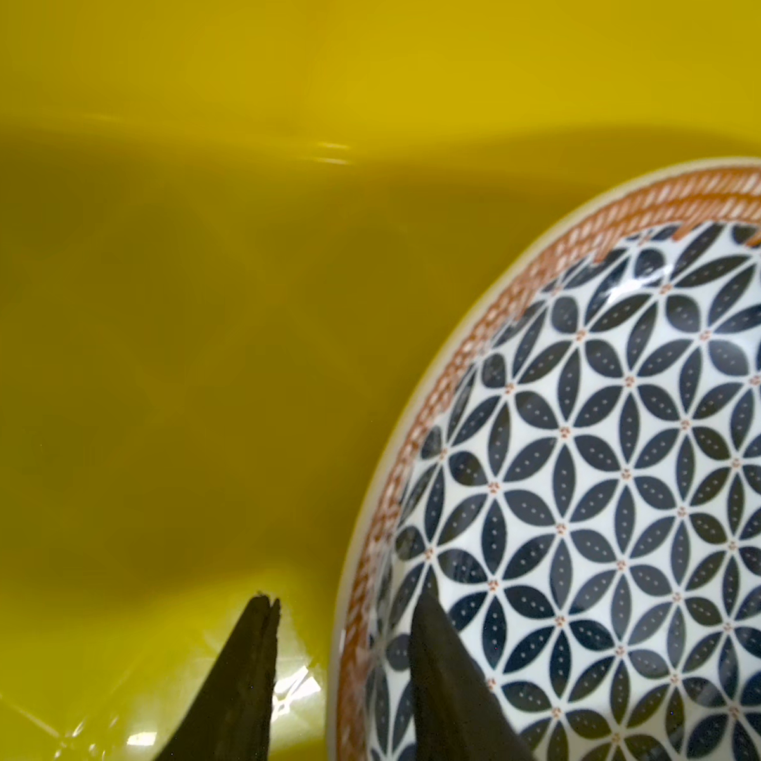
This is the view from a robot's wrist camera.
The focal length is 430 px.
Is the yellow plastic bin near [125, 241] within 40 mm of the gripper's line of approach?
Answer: nope
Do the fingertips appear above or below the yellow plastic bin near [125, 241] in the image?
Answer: below
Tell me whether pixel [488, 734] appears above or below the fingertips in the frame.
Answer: below
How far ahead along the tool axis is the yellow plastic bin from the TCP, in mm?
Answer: approximately 38 mm
